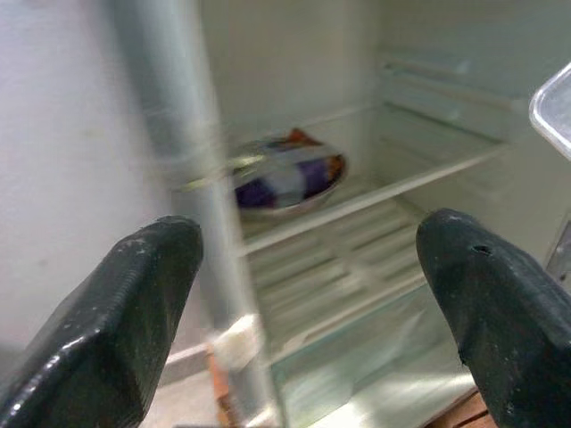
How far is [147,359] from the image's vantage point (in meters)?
0.07

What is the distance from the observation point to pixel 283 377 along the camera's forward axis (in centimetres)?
45.7

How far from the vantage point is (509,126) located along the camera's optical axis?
1.453 ft

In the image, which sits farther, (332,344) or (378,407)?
(378,407)

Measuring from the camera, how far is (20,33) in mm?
452

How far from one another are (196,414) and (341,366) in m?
0.47

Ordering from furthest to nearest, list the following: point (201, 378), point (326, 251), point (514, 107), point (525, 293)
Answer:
point (201, 378)
point (326, 251)
point (514, 107)
point (525, 293)

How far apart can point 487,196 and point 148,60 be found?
19.17 inches

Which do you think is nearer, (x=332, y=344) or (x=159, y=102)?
(x=159, y=102)

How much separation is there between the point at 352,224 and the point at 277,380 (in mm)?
258

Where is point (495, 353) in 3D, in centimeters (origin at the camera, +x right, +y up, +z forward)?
(3.9, -2.7, 6.9)

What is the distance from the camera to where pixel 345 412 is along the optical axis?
577 mm

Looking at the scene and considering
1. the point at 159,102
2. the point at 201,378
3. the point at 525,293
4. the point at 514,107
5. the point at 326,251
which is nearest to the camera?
the point at 525,293

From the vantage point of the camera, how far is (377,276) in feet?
1.63

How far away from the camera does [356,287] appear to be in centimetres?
48.5

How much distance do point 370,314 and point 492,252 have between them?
16.89 inches

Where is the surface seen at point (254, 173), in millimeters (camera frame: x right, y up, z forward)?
(-34, 41, 375)

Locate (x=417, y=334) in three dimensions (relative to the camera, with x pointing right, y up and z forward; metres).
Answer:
(0.219, -0.206, 0.614)

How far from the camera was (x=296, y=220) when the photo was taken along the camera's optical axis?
35.3 centimetres

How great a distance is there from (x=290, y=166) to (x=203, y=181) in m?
0.21

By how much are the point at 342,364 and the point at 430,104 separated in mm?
400

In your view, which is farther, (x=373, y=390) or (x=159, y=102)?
(x=373, y=390)

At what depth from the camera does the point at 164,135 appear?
0.528ft
